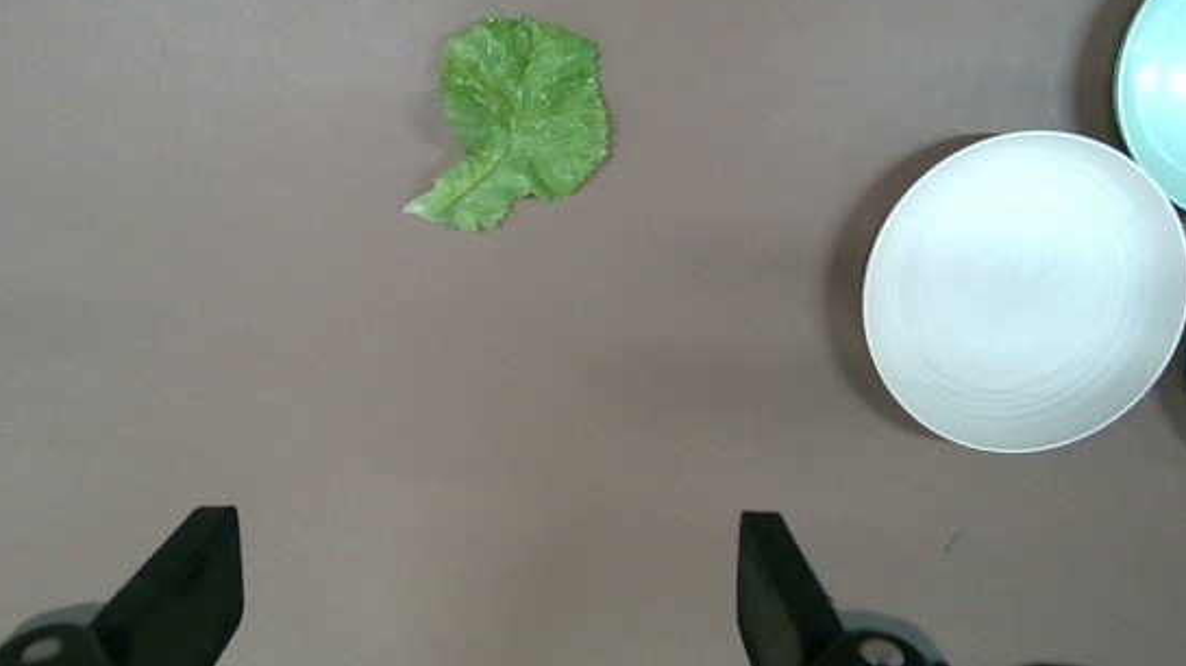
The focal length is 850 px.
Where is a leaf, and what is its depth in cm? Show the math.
Pixel: (519, 83)
Edges: (493, 225), (545, 25)
Apparent span = sqrt((545 - 493)**2 + (225 - 25)**2) = 207 px
Physical span ~ 14.1 cm
Distance = focal length * physical span / apparent span = 850 * 14.1 / 207 = 57.9 cm
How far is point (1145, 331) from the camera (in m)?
0.582
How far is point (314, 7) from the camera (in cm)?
57.9
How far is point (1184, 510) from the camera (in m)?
0.625
